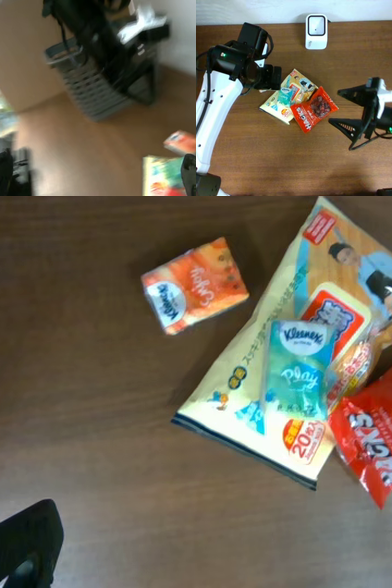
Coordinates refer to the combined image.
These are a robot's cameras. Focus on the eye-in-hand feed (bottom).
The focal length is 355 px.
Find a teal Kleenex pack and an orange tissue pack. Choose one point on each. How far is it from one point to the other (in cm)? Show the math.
Teal Kleenex pack: at (296, 365), depth: about 26.6 cm
Orange tissue pack: at (195, 285), depth: about 28.2 cm
Offset across the image: about 10.1 cm
Depth offset = 28.2 - 26.6 = 1.6 cm
Straight-line distance = sqrt(offset across the image^2 + depth offset^2) = sqrt(10.1^2 + 1.6^2) = 10.2 cm
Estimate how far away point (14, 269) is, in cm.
29.8
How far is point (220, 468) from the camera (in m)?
0.329
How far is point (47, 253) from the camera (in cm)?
29.8
